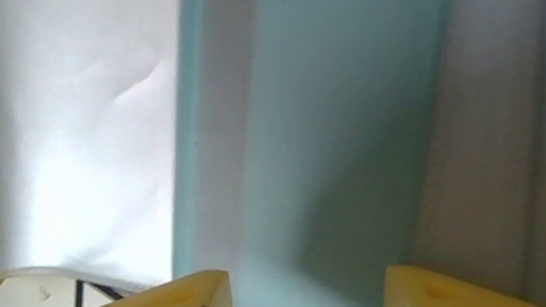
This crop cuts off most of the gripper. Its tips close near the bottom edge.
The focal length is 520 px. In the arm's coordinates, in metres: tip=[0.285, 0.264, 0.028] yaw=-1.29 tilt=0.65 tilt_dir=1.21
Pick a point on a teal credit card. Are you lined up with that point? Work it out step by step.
Teal credit card: at (323, 113)
Going straight down, the gripper lands at: (331, 276)
Gap right in the image ~ 0.000 m
Gap up in the image ~ 0.032 m
Image right, in the arm's axes = (cos(yaw), sin(yaw)) = (cos(-1.29), sin(-1.29)) = (0.277, -0.961)
Image up, in the arm's axes = (-sin(yaw), cos(yaw)) = (0.961, 0.277)
Move = gap right * image right + gap up * image up = 0.000 * (0.277, -0.961) + 0.032 * (0.961, 0.277) = (0.031, 0.009) m
Goal = tip + move = (0.285, 0.264) + (0.031, 0.009) = (0.316, 0.273) m
Distance to move = sqrt(0.031**2 + 0.009**2) = 0.032 m
Lined up (within 0.02 m)? 0.032 >= 0.02, so no
